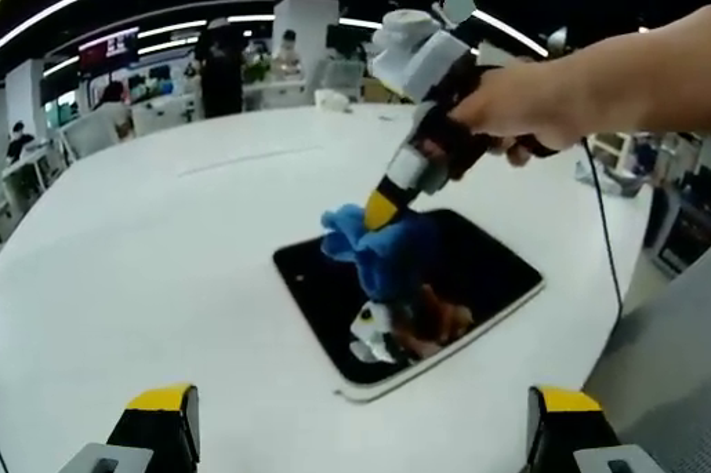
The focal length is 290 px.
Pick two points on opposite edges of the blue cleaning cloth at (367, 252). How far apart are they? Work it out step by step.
Physical size ≈ 10.2 cm
Opposite edges: (322, 247), (432, 261)
Size in the image = √((432 - 322)² + (261 - 247)²) = 111 px
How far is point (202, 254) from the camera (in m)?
0.269
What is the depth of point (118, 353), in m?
0.163
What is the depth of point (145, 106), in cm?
186.1
